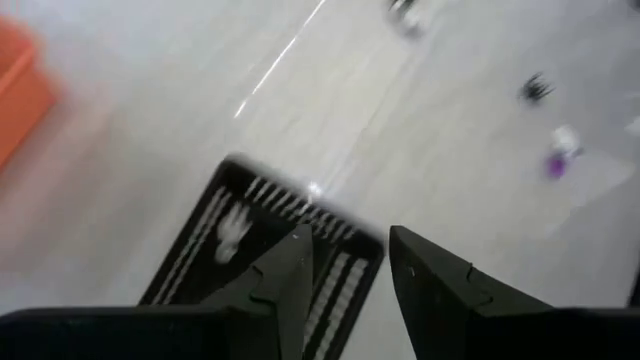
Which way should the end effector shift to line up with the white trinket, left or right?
left
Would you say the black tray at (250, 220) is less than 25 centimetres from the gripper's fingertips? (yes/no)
yes
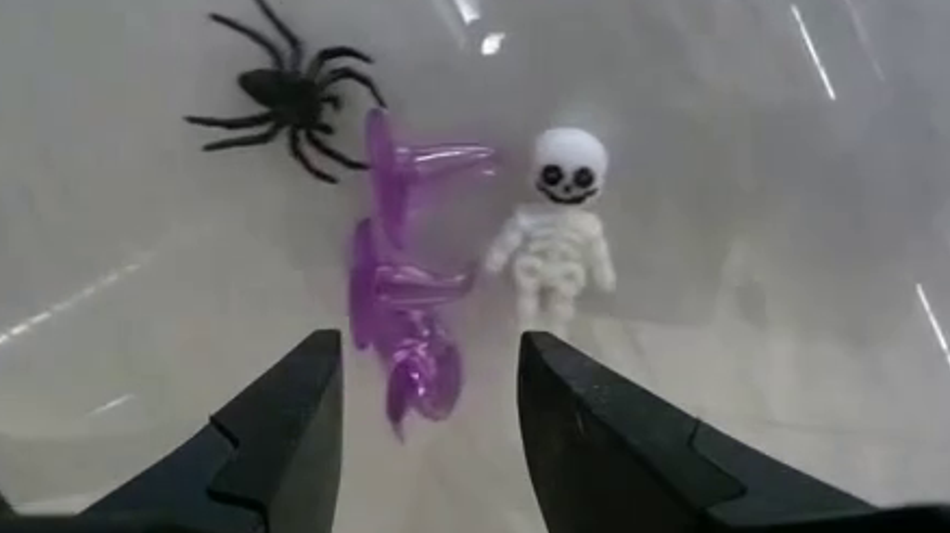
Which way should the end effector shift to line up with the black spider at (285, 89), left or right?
left
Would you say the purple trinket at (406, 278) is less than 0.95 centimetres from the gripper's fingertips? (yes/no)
no
